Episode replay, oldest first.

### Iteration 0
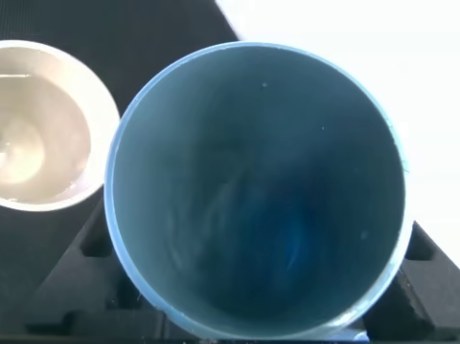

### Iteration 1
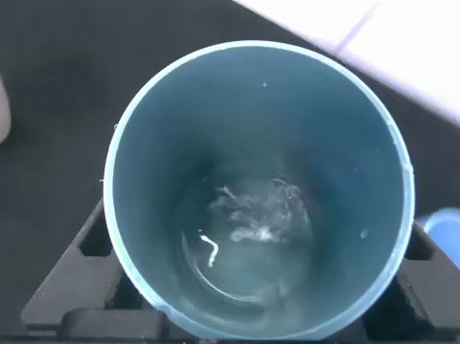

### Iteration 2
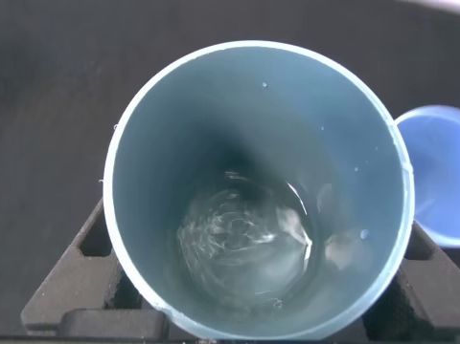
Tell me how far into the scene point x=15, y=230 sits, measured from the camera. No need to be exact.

24 cm

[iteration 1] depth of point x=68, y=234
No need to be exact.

25 cm

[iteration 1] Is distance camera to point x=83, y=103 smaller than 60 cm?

yes

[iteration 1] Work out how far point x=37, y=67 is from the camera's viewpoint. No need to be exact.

29 cm

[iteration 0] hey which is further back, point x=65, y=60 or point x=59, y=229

point x=59, y=229

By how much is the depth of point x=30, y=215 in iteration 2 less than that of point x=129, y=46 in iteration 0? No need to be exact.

4 cm

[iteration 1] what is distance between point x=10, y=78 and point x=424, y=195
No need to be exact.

47 cm

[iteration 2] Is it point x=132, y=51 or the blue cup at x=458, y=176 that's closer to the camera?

the blue cup at x=458, y=176

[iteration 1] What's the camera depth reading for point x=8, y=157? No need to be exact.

26 cm

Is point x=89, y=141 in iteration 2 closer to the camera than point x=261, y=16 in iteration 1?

yes

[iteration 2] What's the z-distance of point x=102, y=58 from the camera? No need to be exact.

30 cm

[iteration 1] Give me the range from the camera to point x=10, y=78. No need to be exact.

28 cm

